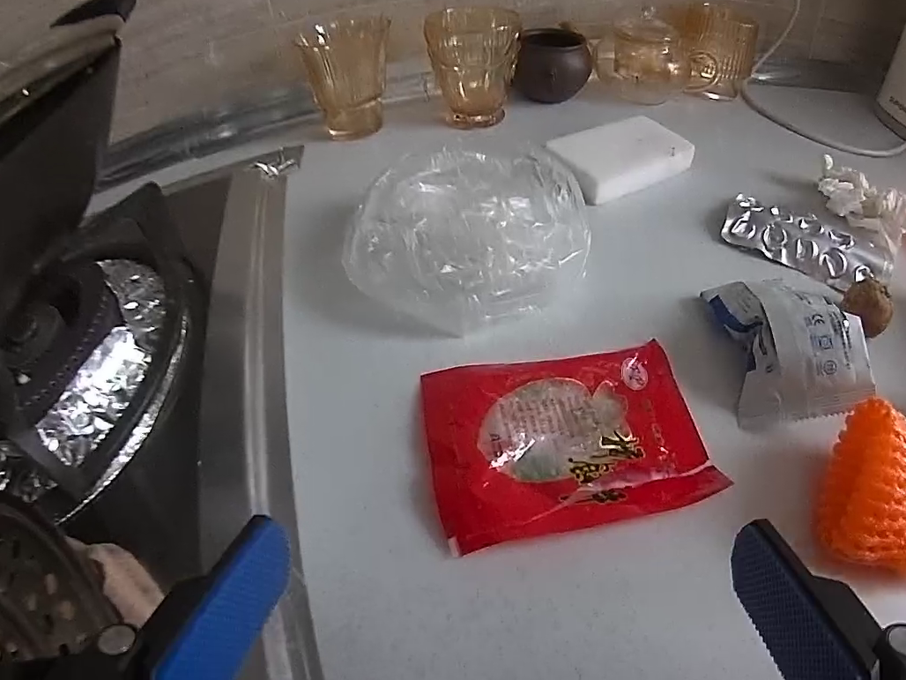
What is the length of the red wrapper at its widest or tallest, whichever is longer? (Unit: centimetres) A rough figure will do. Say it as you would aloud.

Twelve centimetres

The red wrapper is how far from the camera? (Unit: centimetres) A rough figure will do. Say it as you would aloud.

Twenty-two centimetres

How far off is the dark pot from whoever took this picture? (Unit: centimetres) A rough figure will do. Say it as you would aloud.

Thirty-nine centimetres

